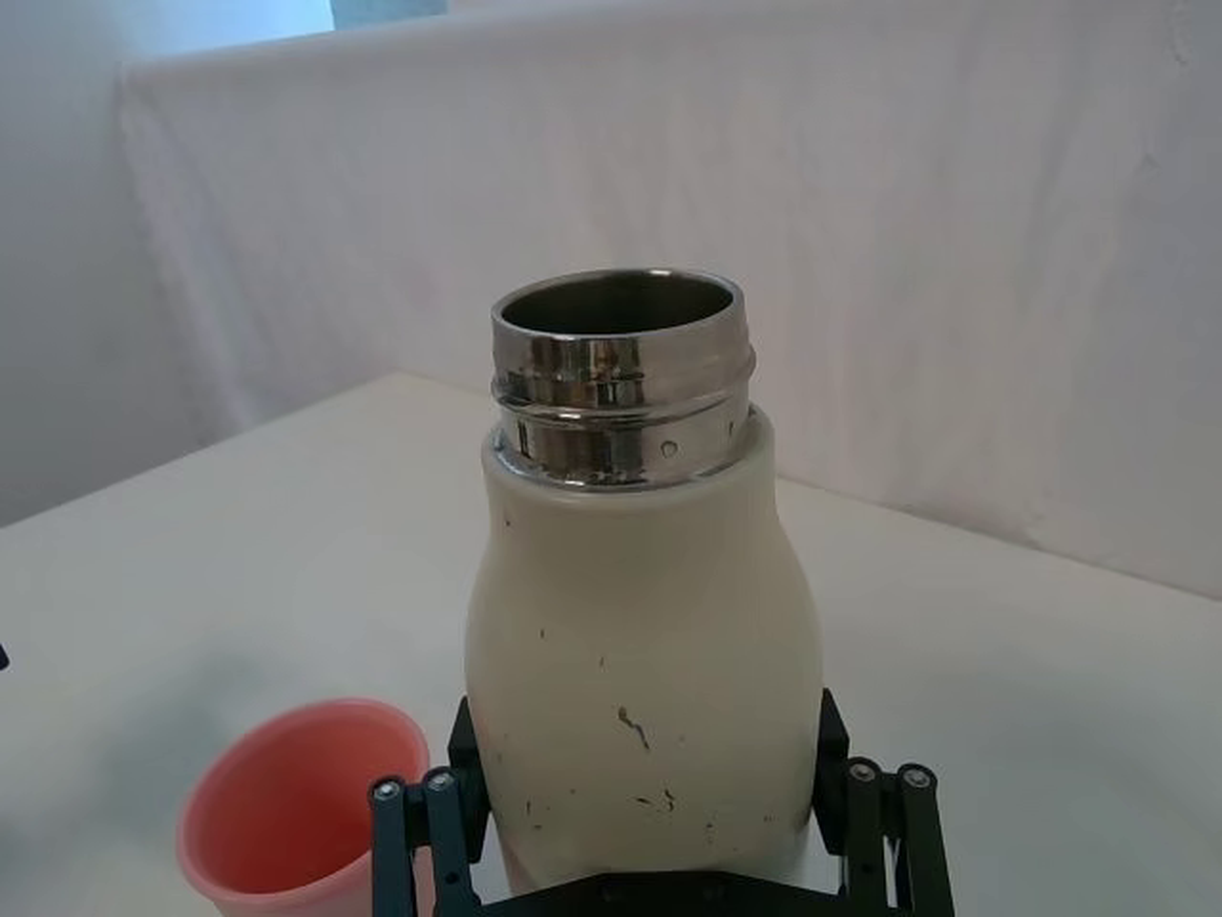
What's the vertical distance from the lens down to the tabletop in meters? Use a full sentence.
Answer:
The lens's height over the tabletop is 0.255 m.
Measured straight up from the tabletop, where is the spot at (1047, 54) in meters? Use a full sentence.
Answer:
The spot at (1047, 54) is 0.252 m above the tabletop.
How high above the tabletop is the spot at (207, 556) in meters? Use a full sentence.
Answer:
Relative to the tabletop, the height of the spot at (207, 556) is 0.000 m.
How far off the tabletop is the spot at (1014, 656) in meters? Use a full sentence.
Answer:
Measured up from the tabletop, the spot at (1014, 656) is at 0.000 m.
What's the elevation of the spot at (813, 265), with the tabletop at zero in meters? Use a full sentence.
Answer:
The spot at (813, 265) is 0.152 m above the tabletop.
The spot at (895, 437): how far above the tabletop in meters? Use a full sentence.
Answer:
Relative to the tabletop, the height of the spot at (895, 437) is 0.054 m.
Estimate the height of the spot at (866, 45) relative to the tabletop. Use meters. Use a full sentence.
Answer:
Measured up from the tabletop, the spot at (866, 45) is at 0.261 m.
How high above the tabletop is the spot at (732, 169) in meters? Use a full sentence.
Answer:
Measured up from the tabletop, the spot at (732, 169) is at 0.203 m.
